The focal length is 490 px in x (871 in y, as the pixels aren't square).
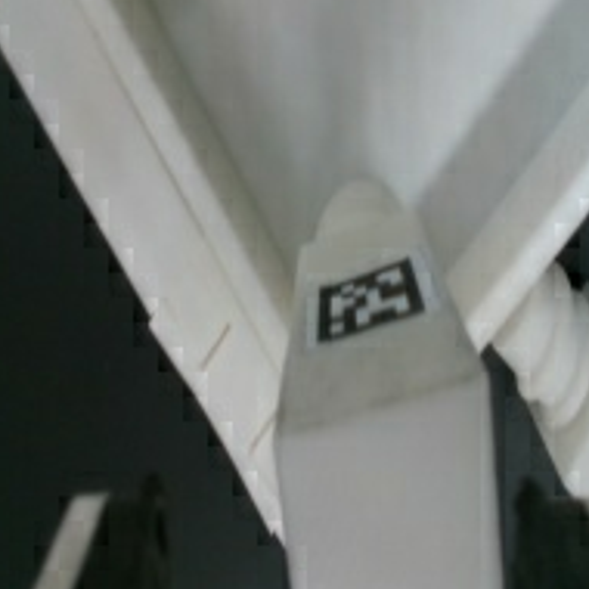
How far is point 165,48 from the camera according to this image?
147 mm

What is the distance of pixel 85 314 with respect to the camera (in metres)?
0.18

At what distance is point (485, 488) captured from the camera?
0.225 feet

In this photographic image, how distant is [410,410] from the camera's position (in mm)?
68

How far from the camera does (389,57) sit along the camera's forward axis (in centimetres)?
14.8

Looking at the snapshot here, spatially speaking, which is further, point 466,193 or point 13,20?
point 466,193

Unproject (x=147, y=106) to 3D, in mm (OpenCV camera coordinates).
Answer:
(-39, -28, 130)

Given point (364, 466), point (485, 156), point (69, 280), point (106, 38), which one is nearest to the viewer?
point (364, 466)

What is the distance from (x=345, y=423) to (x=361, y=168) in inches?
3.66

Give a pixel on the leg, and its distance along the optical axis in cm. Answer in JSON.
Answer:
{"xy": [379, 392], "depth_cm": 7.2}

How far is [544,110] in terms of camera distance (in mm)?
147

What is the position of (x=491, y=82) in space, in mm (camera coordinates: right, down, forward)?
(60, -36, 147)

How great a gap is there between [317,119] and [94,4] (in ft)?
0.21

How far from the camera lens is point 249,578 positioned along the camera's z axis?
19.1 cm

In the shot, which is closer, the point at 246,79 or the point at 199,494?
the point at 246,79

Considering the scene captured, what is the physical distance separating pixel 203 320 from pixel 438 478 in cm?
8.5

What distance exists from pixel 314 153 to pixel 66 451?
0.11 metres

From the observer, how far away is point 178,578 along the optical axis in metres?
0.19
